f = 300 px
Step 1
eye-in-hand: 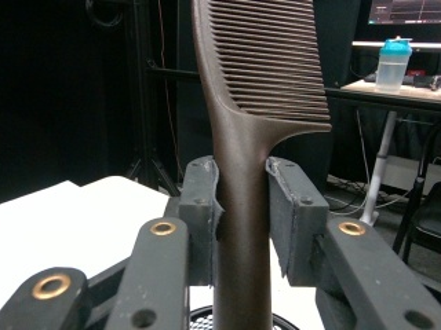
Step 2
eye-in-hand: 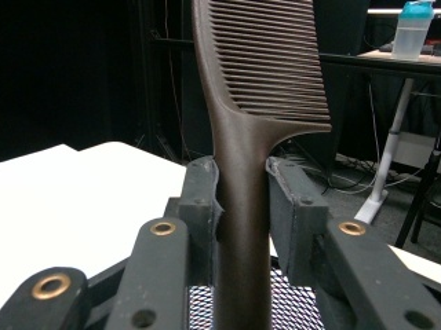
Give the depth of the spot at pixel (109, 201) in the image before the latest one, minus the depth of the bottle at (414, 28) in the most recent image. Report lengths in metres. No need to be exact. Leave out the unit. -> -0.4
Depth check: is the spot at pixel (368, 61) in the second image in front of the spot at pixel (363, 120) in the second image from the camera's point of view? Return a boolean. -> True
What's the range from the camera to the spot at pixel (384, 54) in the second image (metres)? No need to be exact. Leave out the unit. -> 1.0
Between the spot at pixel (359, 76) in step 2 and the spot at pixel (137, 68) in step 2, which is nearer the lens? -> spot at pixel (137, 68) in step 2
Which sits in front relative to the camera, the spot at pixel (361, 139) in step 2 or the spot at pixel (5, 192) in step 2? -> spot at pixel (5, 192) in step 2
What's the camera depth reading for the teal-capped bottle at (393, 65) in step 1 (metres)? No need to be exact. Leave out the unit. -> 0.9
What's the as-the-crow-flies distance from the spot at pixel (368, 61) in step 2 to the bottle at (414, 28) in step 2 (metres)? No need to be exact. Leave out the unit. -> 0.2
